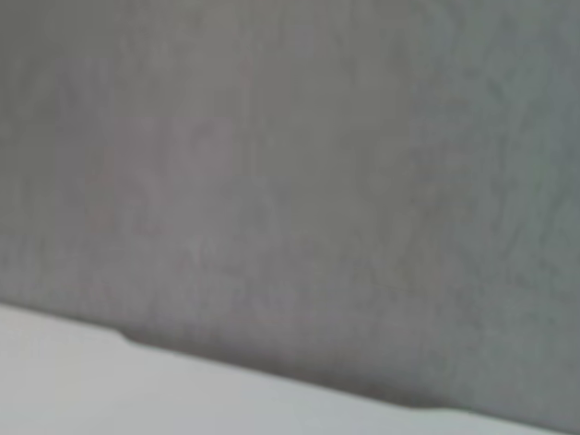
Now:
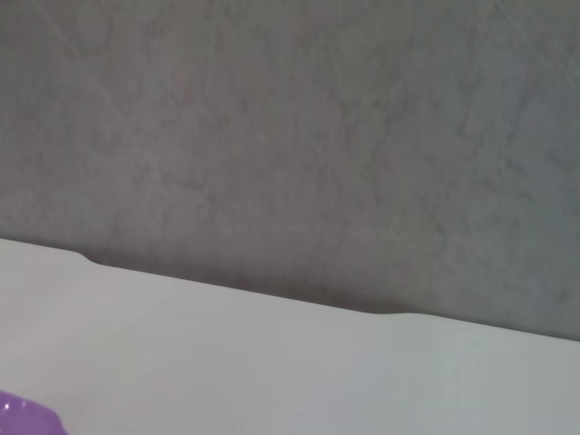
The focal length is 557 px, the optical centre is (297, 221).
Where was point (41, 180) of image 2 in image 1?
[86, 259]
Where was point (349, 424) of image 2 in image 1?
out of view
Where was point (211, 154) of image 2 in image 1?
[250, 241]
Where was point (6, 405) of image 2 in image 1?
out of view
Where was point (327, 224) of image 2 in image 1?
[360, 314]
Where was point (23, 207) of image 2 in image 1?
[67, 285]
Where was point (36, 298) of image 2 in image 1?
[74, 377]
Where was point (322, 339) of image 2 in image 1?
out of view
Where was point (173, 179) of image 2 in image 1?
[212, 264]
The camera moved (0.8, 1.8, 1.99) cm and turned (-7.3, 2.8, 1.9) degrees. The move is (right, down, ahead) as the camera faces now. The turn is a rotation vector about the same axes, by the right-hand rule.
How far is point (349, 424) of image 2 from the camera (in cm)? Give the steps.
In image 1: out of view, so can't triangulate
Depth by eye ≈ 39.1 cm
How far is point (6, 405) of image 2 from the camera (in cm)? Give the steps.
In image 1: out of view, so can't triangulate
Depth by eye ≈ 29.9 cm
